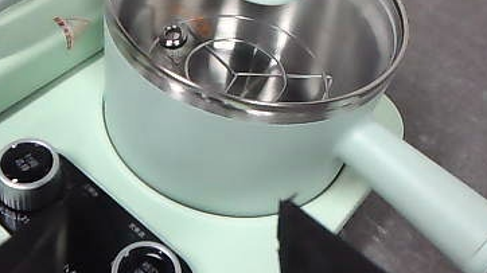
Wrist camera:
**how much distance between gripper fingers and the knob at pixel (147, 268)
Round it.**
17 cm.

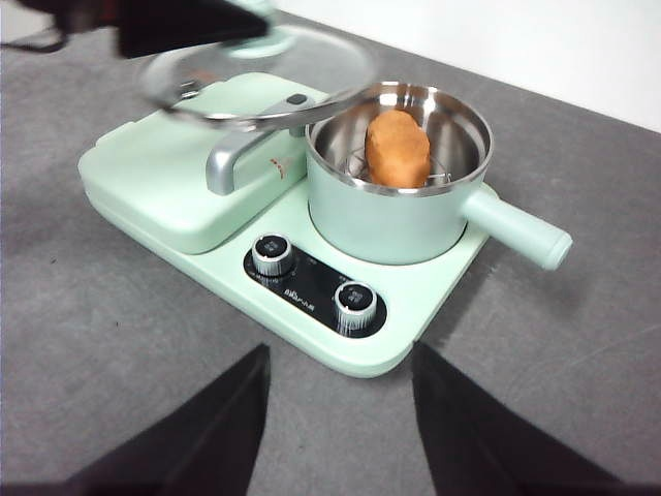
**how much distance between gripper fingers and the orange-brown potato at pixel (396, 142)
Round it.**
29 cm.

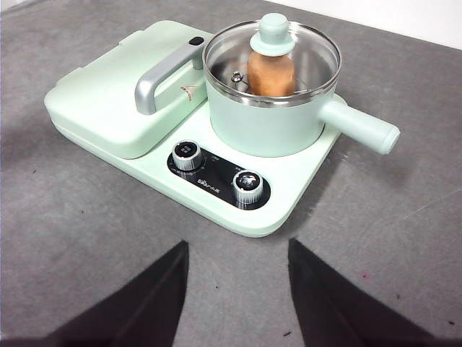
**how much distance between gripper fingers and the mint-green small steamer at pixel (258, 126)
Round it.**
25 cm.

